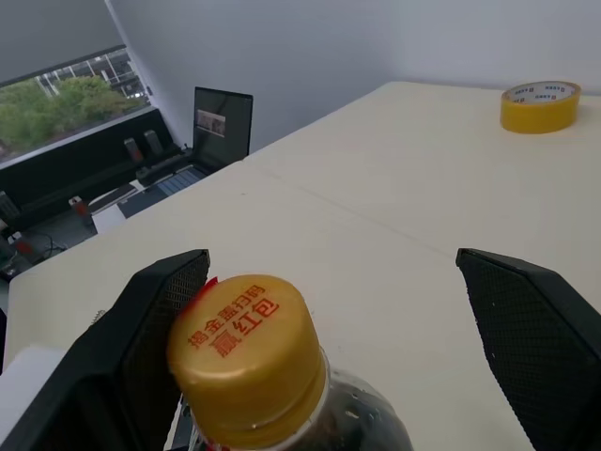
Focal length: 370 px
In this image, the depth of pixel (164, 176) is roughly 1001 mm.
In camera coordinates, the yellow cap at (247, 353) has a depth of 66 mm.
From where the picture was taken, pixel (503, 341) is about 80 mm away.
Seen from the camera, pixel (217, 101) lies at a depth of 938 mm.
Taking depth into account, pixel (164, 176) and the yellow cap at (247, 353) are 1009 mm apart.
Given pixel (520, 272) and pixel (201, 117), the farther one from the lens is pixel (201, 117).
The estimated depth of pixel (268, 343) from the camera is 67 mm.
